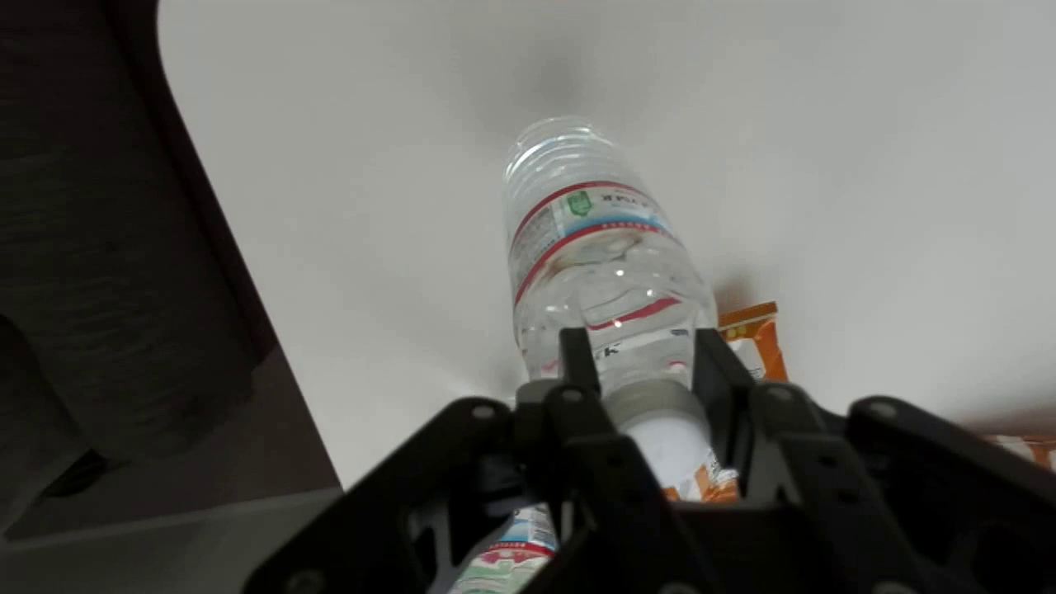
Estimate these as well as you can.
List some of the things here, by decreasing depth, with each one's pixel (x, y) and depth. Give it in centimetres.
- dark gray sofa: [134, 322]; 73.3 cm
- orange snack packet: [751, 332]; 35.3 cm
- clear plastic water bottle: [589, 247]; 18.6 cm

